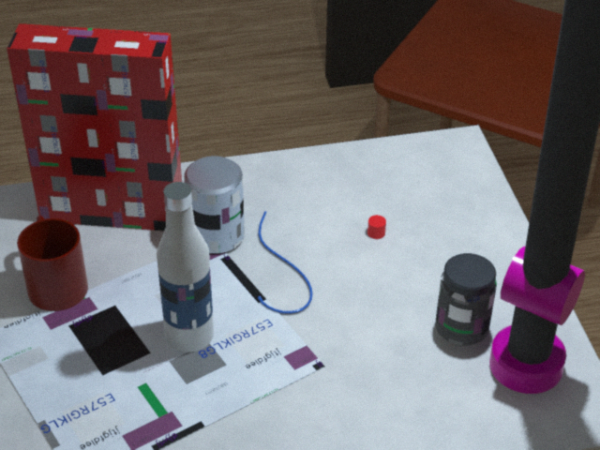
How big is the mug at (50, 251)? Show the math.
True size ≈ 11.5 cm
Endpoints: (45, 219), (60, 311)
Size in the image = √((60 − 45)² + (311 − 219)²) = 93 px
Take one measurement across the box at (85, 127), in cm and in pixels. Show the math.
True size ≈ 19.3 cm
Endpoints: (23, 132), (176, 120)
Size in the image = √((176 − 23)² + (132 − 120)²) = 153 px
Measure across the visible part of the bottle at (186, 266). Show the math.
True size ≈ 5.8 cm
Endpoints: (157, 269), (209, 264)
Size in the image = √((209 − 157)² + (269 − 264)²) = 52 px
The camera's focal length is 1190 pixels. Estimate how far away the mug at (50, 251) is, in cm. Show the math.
Depth = focal length × true size ÷ size in the image = 1190 × 11.5 ÷ 93 = 147.2 cm
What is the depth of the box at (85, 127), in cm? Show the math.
Depth = focal length × true size ÷ size in the image = 1190 × 19.3 ÷ 153 = 150.1 cm
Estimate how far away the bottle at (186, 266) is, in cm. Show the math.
Depth = focal length × true size ÷ size in the image = 1190 × 5.8 ÷ 52 = 132.7 cm
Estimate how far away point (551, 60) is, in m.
2.385
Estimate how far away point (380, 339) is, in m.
1.448
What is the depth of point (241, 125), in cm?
296.9
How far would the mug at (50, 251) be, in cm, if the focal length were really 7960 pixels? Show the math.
Depth = focal length × true size ÷ size in the image = 7960 × 11.5 ÷ 93 = 984.3 cm
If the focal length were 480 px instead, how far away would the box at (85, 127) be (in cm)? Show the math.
Depth = focal length × true size ÷ size in the image = 480 × 19.3 ÷ 153 = 60.5 cm
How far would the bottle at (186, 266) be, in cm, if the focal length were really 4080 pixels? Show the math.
Depth = focal length × true size ÷ size in the image = 4080 × 5.8 ÷ 52 = 455.1 cm
